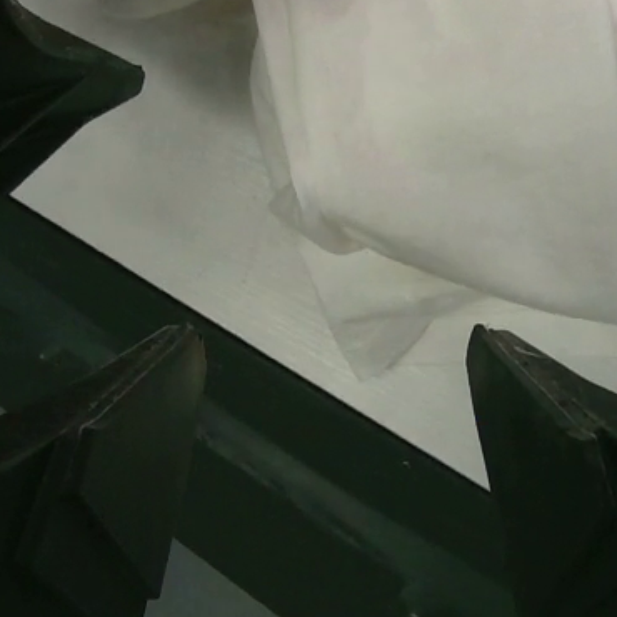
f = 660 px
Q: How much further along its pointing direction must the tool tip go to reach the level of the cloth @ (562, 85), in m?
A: 0.06 m.
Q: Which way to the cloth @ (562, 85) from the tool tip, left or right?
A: Right.
